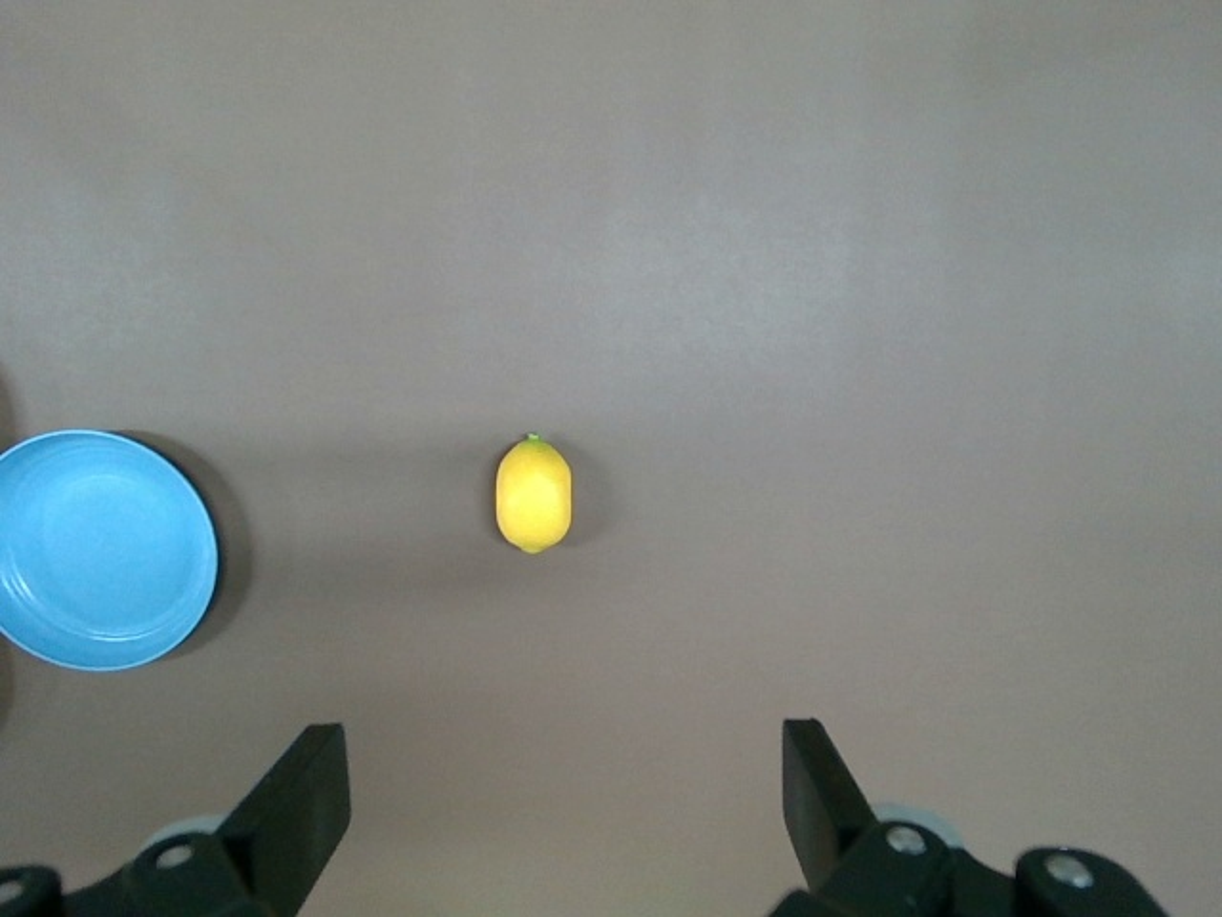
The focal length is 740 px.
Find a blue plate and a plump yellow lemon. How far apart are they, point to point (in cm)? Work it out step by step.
Blue plate: at (107, 539), depth ≈ 59.5 cm
Plump yellow lemon: at (531, 476), depth ≈ 55.2 cm
Offset across the image ≈ 35.4 cm
Depth offset = 59.5 - 55.2 = 4.3 cm
Straight-line distance = √(offset across the image² + depth offset²) = √(35.4² + 4.3²) = 35.7 cm
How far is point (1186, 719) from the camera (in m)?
0.659
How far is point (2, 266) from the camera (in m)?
0.574
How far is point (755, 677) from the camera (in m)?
0.640
